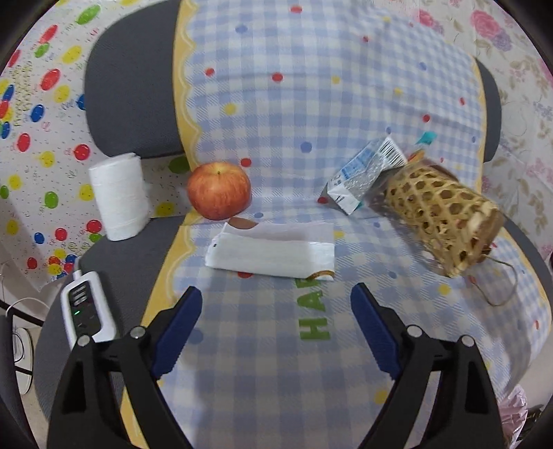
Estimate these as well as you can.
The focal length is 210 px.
From the viewpoint of this photo, the apple at (220, 190) is 0.24 m away.
The flat white wrapper at (272, 253) and the apple at (220, 190) are 0.10 m apart.
Between the flat white wrapper at (272, 253) and the checked cloth at (276, 379), the one closer to the camera is the checked cloth.
From the camera's viewpoint, the closer of the surface at (321, 88) and the surface at (265, 408) is the surface at (265, 408).
Taking the surface at (353, 264) as the reference, the surface at (307, 172) is farther away by 0.09 m.
With the surface at (369, 274) set to zero depth, the surface at (138, 138) sits at 0.05 m.
